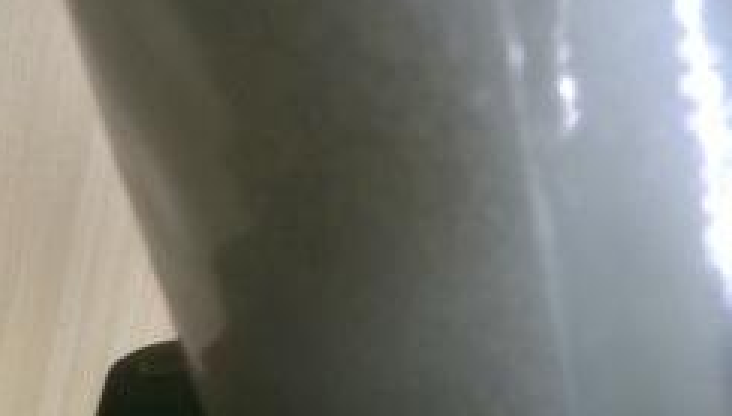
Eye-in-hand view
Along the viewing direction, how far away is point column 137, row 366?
8.1 centimeters
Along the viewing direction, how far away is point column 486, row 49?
4.7 centimeters
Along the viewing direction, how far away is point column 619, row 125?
4.9 centimeters
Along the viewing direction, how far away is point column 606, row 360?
5.3 centimeters
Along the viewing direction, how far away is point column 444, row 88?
4.8 centimeters
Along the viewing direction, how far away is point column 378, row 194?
5.0 centimeters
